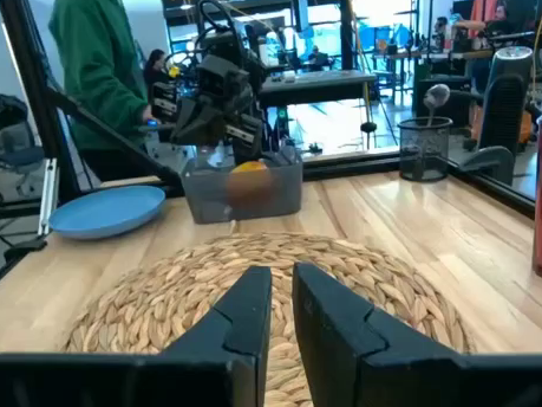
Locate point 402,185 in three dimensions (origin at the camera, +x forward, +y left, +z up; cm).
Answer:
(68.8, -22.9, 3.2)

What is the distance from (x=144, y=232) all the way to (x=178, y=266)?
0.520ft

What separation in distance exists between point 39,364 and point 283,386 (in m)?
0.283

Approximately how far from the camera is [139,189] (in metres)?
0.717

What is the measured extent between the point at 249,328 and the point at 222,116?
516 mm

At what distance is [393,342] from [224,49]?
23.17 inches

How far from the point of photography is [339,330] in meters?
0.071

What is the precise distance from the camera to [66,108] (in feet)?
2.250

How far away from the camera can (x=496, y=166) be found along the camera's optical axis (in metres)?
0.686

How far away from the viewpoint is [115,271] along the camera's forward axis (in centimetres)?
49.0

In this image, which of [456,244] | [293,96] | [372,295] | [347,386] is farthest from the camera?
[293,96]

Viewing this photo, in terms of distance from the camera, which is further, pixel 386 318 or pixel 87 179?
pixel 87 179

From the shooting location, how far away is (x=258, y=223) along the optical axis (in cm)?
59.0

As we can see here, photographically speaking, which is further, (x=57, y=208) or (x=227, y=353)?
(x=57, y=208)

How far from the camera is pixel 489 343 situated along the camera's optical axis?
0.323 meters

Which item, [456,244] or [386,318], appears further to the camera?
[456,244]

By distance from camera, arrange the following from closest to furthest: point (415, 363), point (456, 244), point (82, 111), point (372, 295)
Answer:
1. point (415, 363)
2. point (372, 295)
3. point (456, 244)
4. point (82, 111)

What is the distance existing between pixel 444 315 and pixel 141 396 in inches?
14.32

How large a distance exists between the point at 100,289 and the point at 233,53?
1.272ft

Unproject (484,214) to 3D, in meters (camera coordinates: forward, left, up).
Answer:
(0.548, -0.295, -0.016)

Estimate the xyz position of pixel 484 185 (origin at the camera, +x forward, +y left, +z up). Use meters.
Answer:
(0.634, -0.341, 0.029)

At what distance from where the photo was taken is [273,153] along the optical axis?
2.072ft

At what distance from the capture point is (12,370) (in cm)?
3.4
